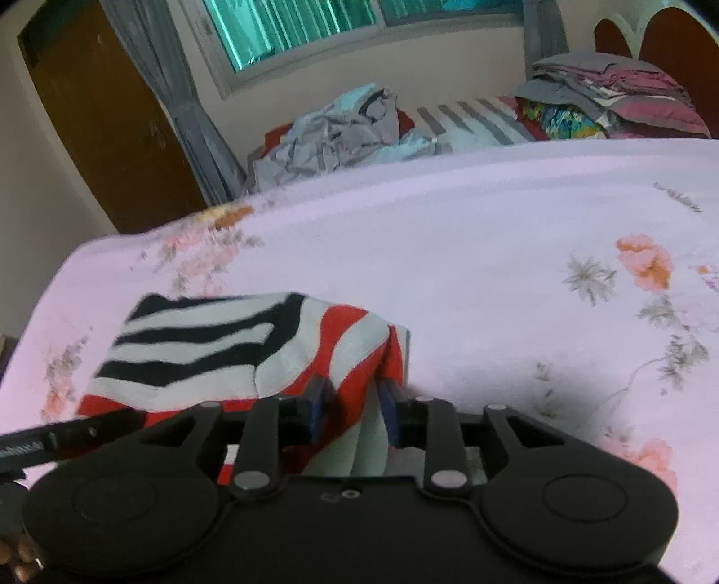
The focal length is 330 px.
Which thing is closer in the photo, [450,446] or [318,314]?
[450,446]

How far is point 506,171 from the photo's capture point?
0.31 meters

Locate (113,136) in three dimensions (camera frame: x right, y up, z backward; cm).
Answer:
(-143.7, 102.1, -142.2)

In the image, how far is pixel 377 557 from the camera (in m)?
0.04

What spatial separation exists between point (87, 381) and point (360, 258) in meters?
0.31

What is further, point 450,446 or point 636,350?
point 636,350

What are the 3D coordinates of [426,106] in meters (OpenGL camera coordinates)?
(0.364, 1.004, -1.437)

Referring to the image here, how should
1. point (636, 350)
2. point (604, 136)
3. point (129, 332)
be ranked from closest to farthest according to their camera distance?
point (636, 350)
point (129, 332)
point (604, 136)

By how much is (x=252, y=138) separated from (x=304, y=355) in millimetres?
1745

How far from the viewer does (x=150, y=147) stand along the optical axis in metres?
1.50

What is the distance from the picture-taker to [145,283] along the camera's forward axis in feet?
1.17

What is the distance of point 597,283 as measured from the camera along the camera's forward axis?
19.3 cm

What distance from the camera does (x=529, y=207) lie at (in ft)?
0.85

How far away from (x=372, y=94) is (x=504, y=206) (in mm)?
1144

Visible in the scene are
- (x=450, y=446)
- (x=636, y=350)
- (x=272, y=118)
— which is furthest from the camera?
(x=272, y=118)

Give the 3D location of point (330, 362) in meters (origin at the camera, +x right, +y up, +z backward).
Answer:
(-0.012, -0.029, -0.176)

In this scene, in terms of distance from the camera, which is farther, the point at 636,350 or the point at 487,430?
the point at 636,350

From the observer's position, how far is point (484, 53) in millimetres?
1224

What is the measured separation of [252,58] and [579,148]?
173.5 cm

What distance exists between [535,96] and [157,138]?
1.86 meters

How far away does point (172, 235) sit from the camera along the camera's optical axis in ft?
1.36

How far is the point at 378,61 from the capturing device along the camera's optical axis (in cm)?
130.7

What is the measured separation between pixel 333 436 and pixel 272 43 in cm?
188.2
